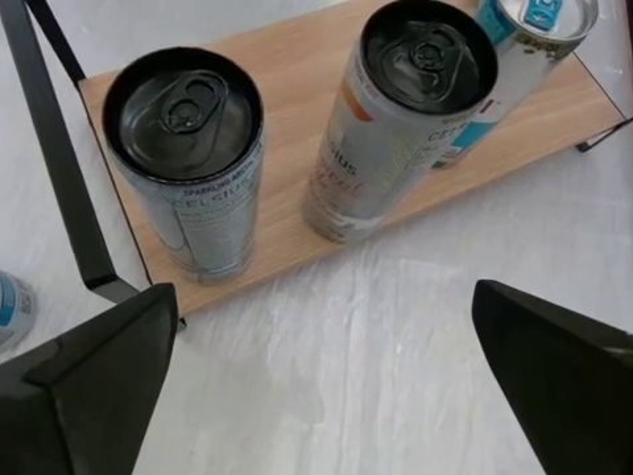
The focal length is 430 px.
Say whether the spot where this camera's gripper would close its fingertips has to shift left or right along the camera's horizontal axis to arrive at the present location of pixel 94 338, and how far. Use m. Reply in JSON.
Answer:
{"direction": "left", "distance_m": 0.040}

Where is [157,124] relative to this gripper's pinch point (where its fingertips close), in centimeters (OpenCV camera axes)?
(-5.6, -5.7, 3.3)

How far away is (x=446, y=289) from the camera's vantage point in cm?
35.0

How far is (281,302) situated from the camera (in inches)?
12.79

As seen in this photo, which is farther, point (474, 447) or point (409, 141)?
point (474, 447)

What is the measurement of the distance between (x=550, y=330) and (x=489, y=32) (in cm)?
18.5

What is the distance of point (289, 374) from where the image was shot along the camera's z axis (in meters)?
0.31

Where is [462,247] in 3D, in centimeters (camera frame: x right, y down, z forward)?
(11.9, 0.8, 36.4)

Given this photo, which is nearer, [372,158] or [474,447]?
[372,158]

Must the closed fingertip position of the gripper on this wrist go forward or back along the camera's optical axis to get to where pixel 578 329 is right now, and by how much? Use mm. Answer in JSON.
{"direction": "back", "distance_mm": 23}

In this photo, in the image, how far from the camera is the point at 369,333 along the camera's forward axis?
328mm

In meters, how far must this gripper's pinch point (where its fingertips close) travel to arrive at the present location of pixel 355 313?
0.23

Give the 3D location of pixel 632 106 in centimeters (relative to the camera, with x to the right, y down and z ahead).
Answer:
(30.8, -12.8, 44.4)

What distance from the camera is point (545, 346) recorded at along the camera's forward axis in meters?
0.09

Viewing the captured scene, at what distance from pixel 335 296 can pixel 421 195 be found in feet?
0.32

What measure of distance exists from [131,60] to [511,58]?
0.31 meters

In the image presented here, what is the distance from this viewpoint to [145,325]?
83 millimetres

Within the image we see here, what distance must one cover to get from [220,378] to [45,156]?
0.646ft

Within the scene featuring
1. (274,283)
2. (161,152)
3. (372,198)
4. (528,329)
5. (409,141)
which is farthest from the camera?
(274,283)

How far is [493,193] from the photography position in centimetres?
38.6

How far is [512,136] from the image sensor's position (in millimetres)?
351

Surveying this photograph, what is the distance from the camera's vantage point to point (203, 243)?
0.19 m

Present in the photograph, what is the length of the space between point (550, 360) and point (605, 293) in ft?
1.13

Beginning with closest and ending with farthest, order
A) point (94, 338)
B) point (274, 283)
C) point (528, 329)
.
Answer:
point (94, 338), point (528, 329), point (274, 283)

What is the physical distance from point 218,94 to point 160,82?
0.068 feet

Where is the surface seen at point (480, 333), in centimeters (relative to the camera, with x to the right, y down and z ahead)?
(4.1, 2.4, 11.2)

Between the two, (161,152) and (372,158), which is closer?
(161,152)
